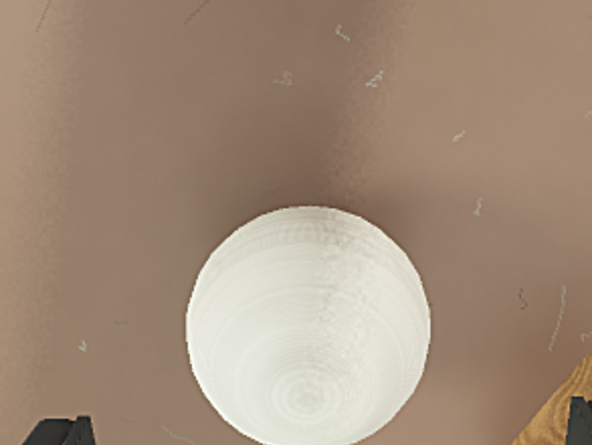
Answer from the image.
Could you check which is nearer to the camera, the ball at (308, 328) or pixel (455, 425)? Tell me briefly.
Answer: the ball at (308, 328)
Give me the range from the camera to pixel (227, 326). Tell me briefly.
Answer: 150 millimeters.
How far back from the lens is pixel (55, 373)? Answer in a sentence.
Answer: It's roughly 214 millimeters from the lens.
What's the camera's distance to pixel (162, 73)? Tell me briefly.
Answer: Around 179 millimeters.
Need depth of pixel (526, 435) from the camera. Tell me briefly.
Answer: Estimated at 213 millimeters.
